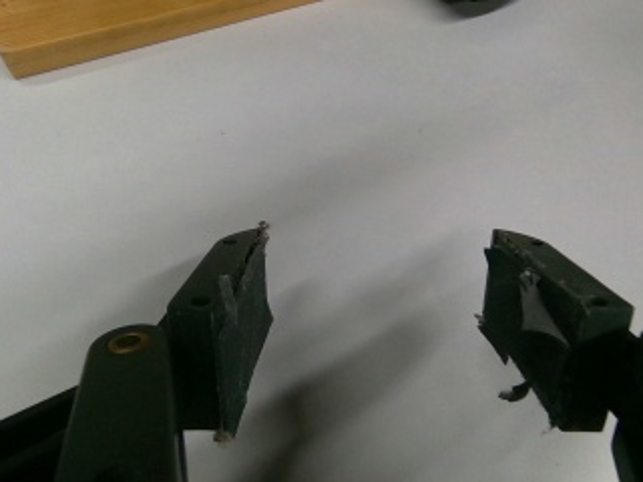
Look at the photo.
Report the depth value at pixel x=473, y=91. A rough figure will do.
16 cm
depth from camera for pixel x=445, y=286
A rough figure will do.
13 cm
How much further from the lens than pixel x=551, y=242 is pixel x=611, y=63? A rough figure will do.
4 cm
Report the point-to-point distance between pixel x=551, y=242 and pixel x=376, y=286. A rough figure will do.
6 cm
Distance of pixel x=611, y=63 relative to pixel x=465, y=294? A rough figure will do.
13 cm
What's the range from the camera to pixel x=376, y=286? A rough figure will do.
13 cm
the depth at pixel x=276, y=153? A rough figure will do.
14 cm
